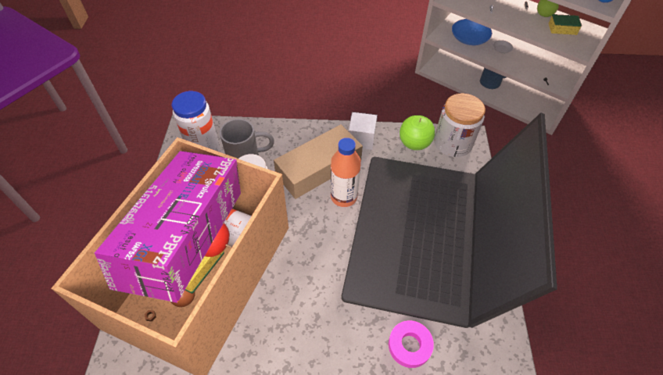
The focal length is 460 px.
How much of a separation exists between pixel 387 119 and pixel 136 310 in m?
1.327

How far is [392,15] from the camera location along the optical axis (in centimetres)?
230.7

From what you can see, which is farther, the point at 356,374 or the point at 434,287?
the point at 434,287

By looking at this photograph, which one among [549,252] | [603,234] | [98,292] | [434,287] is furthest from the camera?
[603,234]

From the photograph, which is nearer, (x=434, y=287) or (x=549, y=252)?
(x=549, y=252)

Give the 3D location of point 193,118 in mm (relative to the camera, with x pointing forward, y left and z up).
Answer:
(865, 258, 129)

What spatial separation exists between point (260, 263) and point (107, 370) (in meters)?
0.288

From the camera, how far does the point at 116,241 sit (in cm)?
59.8

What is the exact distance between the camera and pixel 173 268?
1.919ft

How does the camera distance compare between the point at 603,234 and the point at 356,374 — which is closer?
the point at 356,374

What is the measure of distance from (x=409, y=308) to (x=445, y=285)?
0.079 meters

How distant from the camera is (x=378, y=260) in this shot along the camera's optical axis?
0.833 meters

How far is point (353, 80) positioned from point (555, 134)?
0.860 metres

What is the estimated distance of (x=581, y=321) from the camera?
1403 mm

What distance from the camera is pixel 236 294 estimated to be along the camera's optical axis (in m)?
0.732

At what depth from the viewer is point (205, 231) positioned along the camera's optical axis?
2.188 ft

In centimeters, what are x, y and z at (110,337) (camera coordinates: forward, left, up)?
(76.0, 36.3, -24.7)

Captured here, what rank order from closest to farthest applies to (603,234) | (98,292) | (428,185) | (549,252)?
(549,252), (98,292), (428,185), (603,234)

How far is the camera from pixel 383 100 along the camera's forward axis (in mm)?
1953

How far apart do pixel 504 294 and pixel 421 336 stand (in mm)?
149

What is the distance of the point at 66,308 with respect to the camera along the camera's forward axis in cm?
141.2

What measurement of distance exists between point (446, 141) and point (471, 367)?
0.443 m

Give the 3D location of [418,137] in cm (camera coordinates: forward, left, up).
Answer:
(95.1, -17.9, 10.2)
